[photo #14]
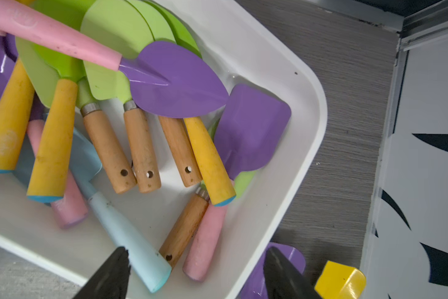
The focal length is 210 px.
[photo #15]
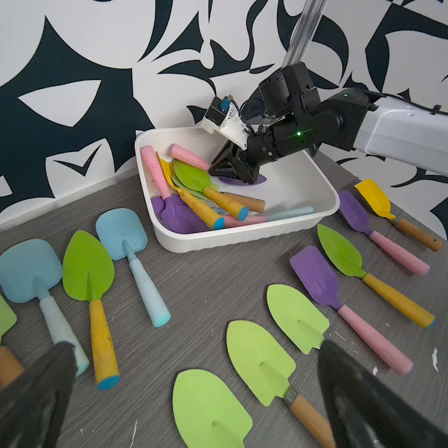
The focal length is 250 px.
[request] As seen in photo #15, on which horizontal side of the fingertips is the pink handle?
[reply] right
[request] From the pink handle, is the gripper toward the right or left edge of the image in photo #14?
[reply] right
